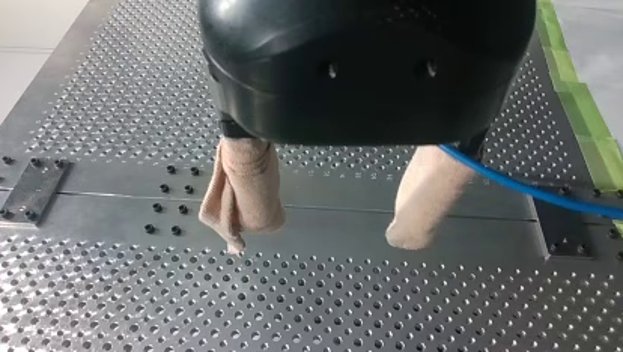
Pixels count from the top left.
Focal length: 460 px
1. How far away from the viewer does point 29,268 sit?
Somewhere near 49.3 cm.
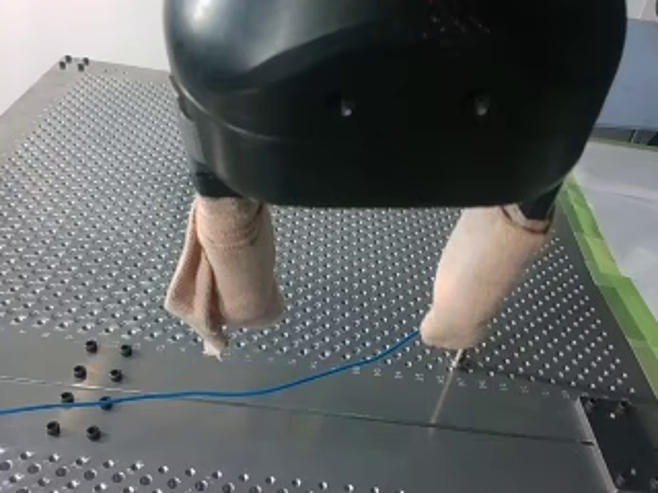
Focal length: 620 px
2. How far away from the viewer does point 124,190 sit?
Somewhere near 76.7 cm.
